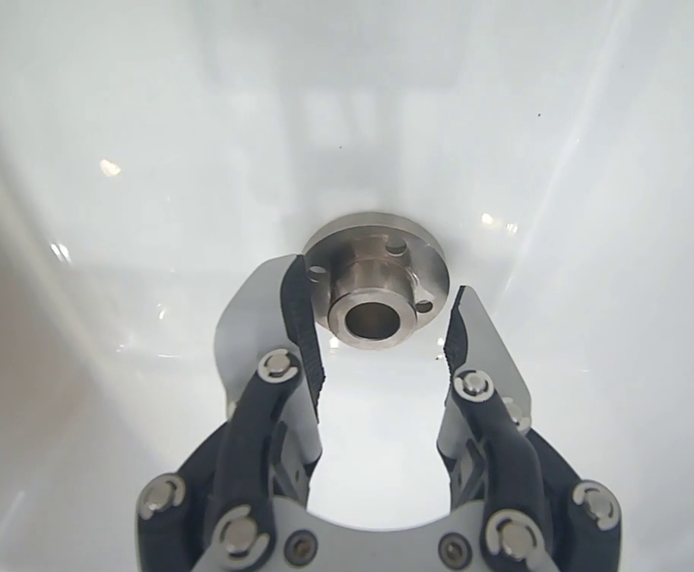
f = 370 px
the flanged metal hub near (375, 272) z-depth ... 4.7 inches
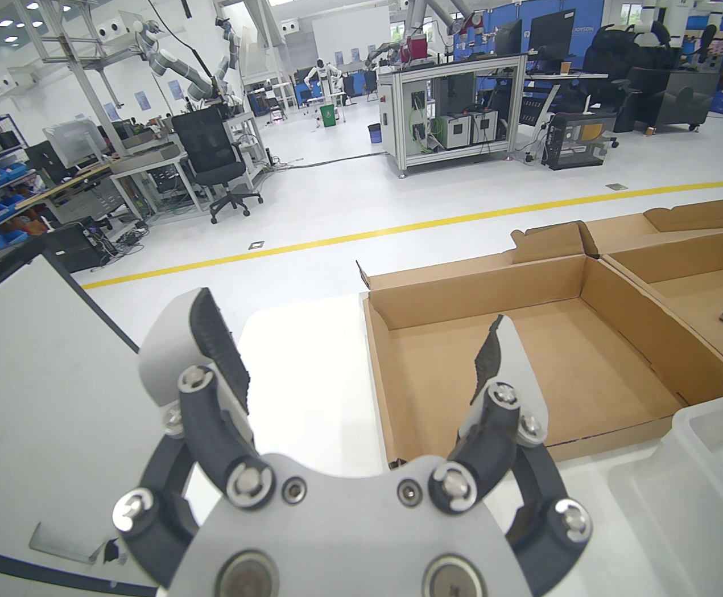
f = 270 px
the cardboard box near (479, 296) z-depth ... 15.5 inches
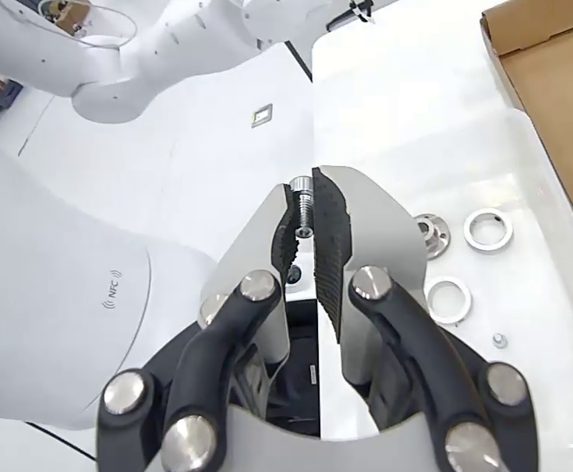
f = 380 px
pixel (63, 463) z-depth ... 61.2 inches
